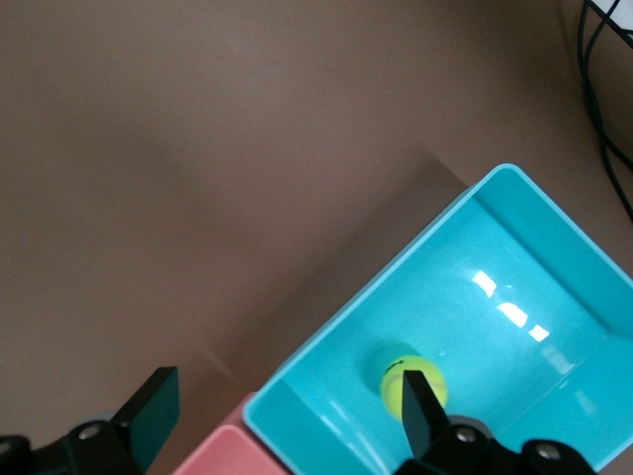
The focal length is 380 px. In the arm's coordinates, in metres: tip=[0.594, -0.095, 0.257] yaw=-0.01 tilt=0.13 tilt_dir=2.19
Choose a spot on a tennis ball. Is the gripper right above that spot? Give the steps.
Tennis ball: at (392, 381)
Spot straight below the gripper: (325, 290)
Gap right in the picture ≈ 0.067 m
Gap up in the picture ≈ -0.083 m
Picture right, in the arm's axes = (cos(yaw), sin(yaw)) = (cos(-0.01), sin(-0.01)) = (1.000, -0.010)
Picture up, in the arm's axes = (-sin(yaw), cos(yaw)) = (0.010, 1.000)
Move = gap right · picture right + gap up · picture up = 0.067 · (1.000, -0.010) + (-0.083) · (0.010, 1.000) = (0.066, -0.084) m
Goal = tip + move = (0.594, -0.095) + (0.066, -0.084) = (0.660, -0.179) m
Distance to move = √(0.066² + (-0.084)²) = 0.107 m
Lined up (within 0.02 m)? 0.107 ≥ 0.02, so no
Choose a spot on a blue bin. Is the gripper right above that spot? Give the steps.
Blue bin: at (501, 294)
Spot straight below the gripper: (325, 290)
Gap right in the picture ≈ 0.191 m
Gap up in the picture ≈ -0.006 m
Picture right, in the arm's axes = (cos(yaw), sin(yaw)) = (cos(-0.01), sin(-0.01)) = (1.000, -0.010)
Picture up, in the arm's axes = (-sin(yaw), cos(yaw)) = (0.010, 1.000)
Move = gap right · picture right + gap up · picture up = 0.191 · (1.000, -0.010) + (-0.006) · (0.010, 1.000) = (0.191, -0.008) m
Goal = tip + move = (0.594, -0.095) + (0.191, -0.008) = (0.785, -0.103) m
Distance to move = √(0.191² + (-0.008)²) = 0.191 m
Lined up (within 0.02 m)? 0.191 ≥ 0.02, so no
